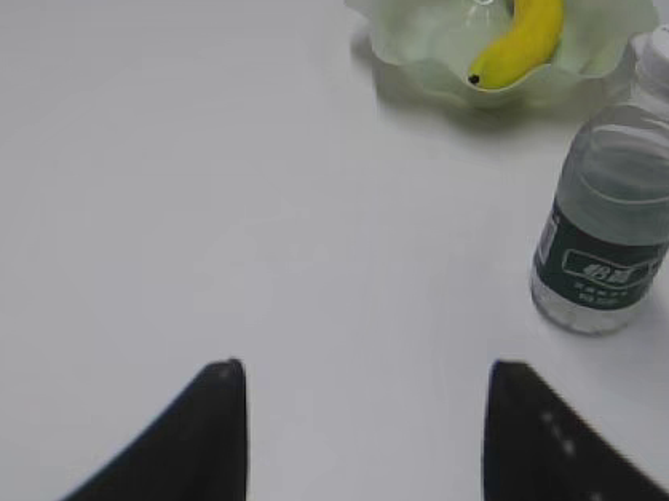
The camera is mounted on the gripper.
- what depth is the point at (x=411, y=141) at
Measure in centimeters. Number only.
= 52
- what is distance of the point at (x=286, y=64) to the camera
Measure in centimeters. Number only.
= 58
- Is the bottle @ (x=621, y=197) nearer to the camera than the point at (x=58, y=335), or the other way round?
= bottle @ (x=621, y=197)
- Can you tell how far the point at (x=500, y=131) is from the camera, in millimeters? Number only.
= 529
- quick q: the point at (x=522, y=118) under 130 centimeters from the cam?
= yes
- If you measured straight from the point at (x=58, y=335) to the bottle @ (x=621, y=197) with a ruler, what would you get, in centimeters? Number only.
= 29
